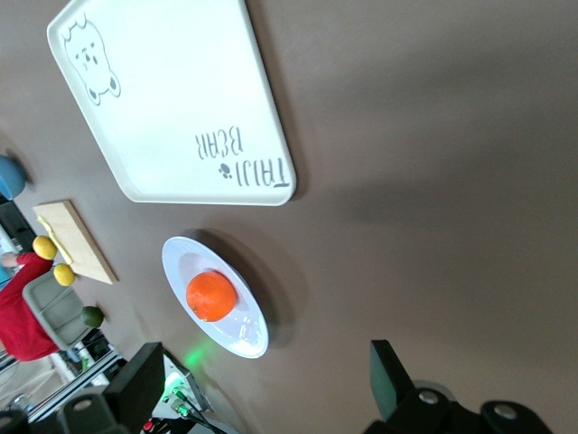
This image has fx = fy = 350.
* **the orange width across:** 7.1 cm.
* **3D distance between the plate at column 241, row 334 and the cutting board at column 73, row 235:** 62.9 cm.
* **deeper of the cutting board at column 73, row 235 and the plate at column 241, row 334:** The cutting board.
